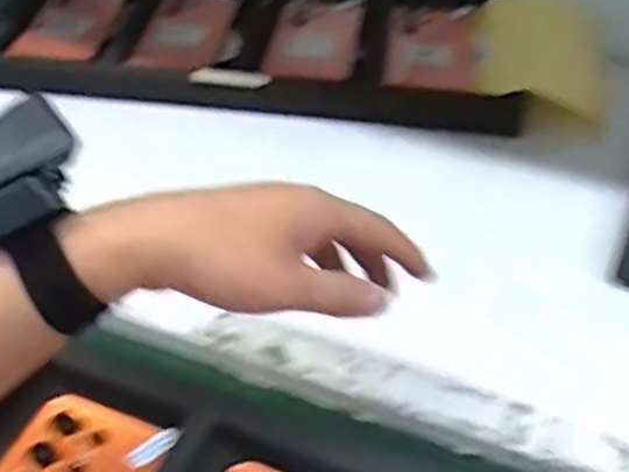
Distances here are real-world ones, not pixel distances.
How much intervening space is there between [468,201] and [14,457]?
14.50 inches

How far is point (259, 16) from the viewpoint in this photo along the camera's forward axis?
0.79 m

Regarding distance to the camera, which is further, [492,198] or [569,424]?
[492,198]

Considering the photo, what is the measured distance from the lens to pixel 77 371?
1.422ft

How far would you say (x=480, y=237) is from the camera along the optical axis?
596mm

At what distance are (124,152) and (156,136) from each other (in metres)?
0.03

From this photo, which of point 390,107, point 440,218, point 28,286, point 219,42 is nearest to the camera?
point 28,286

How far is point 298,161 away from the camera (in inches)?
25.64

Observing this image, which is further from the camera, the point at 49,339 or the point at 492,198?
the point at 492,198

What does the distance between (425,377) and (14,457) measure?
0.24 metres

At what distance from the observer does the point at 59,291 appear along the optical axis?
0.32m

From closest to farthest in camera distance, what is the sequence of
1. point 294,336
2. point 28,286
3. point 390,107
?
point 28,286 → point 294,336 → point 390,107

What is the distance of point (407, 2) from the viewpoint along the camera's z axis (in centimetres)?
82.4

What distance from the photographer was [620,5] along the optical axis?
2.725 feet

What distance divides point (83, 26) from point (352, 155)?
0.31 metres

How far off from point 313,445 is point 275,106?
0.34 meters

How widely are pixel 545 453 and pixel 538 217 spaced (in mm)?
203

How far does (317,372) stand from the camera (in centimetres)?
49.8

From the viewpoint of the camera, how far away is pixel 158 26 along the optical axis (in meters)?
0.77

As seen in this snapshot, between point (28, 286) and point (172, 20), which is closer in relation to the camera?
point (28, 286)

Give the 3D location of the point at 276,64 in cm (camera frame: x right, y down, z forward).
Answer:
(-3.4, -15.4, 73.1)

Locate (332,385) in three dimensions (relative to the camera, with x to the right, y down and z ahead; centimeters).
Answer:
(1.1, 9.1, 49.5)

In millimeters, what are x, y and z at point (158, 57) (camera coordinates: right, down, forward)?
(-140, -160, 727)
